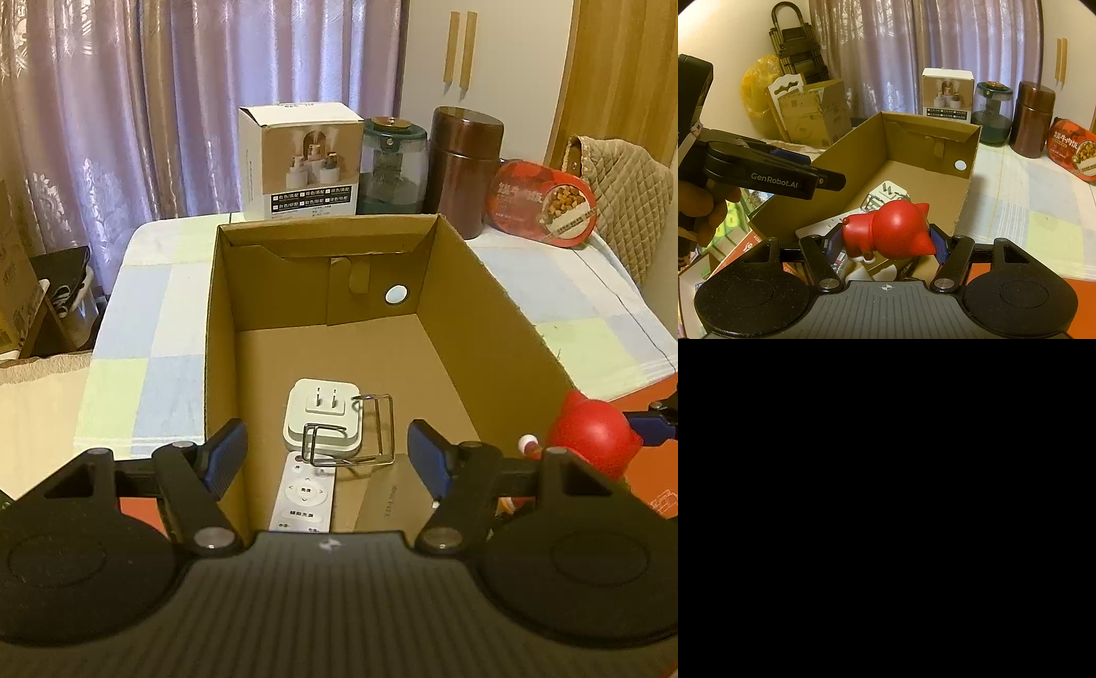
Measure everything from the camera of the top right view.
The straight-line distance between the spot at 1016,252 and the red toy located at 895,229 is 0.068 metres.
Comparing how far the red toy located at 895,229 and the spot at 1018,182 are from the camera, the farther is the spot at 1018,182.
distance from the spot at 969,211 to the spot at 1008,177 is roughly 0.151 metres
